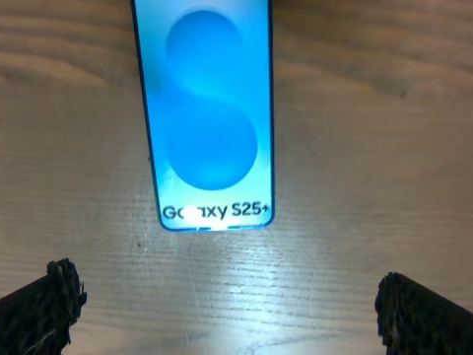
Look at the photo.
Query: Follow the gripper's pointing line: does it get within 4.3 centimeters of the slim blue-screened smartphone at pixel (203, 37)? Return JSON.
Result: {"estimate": false}
